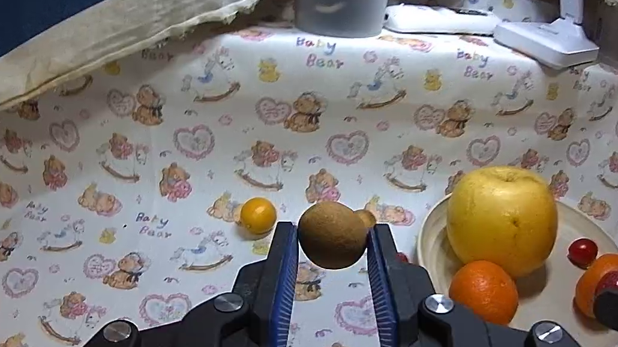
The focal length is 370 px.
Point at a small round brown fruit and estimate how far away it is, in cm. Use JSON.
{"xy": [331, 231], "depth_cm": 11.8}
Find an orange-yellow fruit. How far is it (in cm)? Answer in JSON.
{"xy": [481, 286], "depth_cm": 19.6}
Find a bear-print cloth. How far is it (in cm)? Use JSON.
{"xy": [88, 204], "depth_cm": 28.6}
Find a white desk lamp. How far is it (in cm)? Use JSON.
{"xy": [561, 45], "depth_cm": 29.0}
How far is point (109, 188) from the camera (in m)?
0.30
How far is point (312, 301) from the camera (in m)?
0.23
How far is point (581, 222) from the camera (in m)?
0.28
